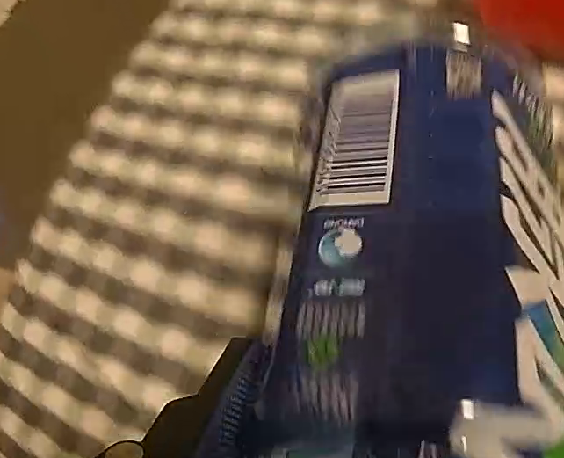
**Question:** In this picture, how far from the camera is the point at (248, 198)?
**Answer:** 190 millimetres.

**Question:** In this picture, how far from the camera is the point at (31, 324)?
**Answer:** 196 millimetres.

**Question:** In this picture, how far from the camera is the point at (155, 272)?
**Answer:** 188 millimetres.

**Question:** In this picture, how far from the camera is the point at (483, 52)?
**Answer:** 108 millimetres.

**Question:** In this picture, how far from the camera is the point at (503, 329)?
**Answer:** 76 millimetres.

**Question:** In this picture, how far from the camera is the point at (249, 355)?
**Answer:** 104 millimetres.

